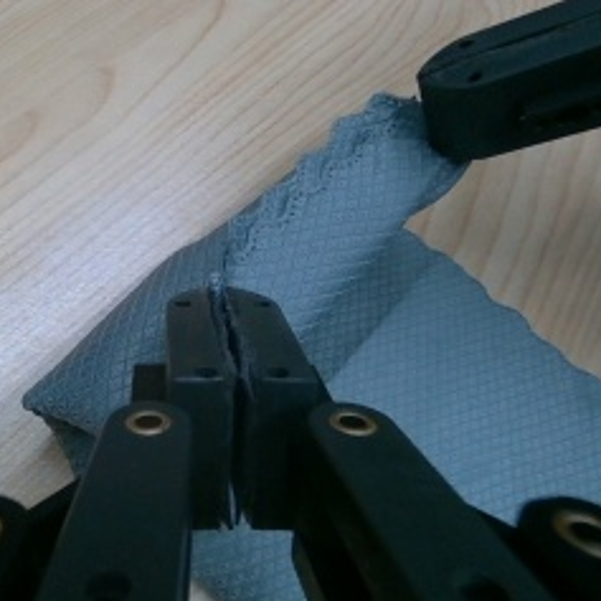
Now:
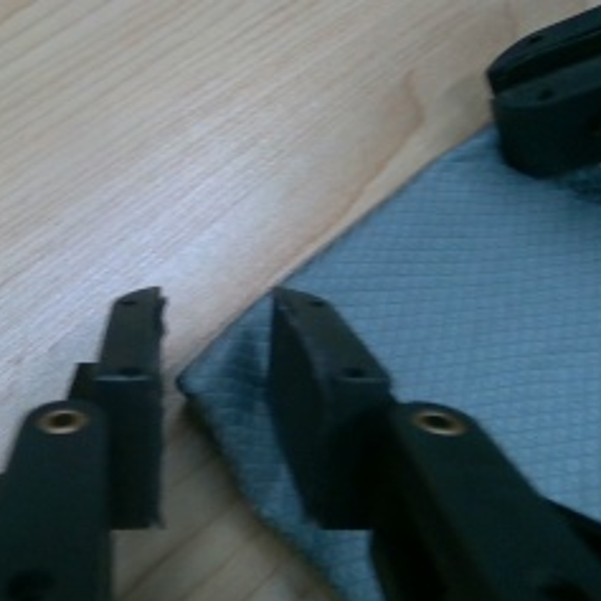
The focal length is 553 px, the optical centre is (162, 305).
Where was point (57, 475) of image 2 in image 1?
on the gripper
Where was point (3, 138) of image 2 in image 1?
[0, 291]
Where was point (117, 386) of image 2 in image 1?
on the gripper
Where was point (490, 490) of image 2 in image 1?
on the gripper
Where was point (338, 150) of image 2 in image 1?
hidden
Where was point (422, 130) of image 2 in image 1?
hidden
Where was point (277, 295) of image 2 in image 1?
on the gripper
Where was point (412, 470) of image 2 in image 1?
on the gripper
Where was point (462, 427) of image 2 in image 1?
on the gripper
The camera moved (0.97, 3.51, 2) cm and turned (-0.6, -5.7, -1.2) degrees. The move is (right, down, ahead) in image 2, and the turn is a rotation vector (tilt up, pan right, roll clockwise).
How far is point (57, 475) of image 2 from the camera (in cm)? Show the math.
In image 1: it moves with the camera, so can't triangulate
Depth: about 6.1 cm
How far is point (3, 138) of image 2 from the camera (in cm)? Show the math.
In image 1: (0, 291)
Lens distortion: small
Corrected for the turn = (0, 291) rotated by (0.6, 5.7, 1.2) degrees = (59, 283)
Disparity in y = 283 - 138 = 145 px
Pixels from centre = 283 - 305 = -22 px
Depth = (focal length * move down - pixels from centre * move ahead) / disparity = (553 * 3.51 - (-22) * 2) / 145 = (1941.03 - (-44)) / 145 = 1985.03 / 145 = 13.7 cm
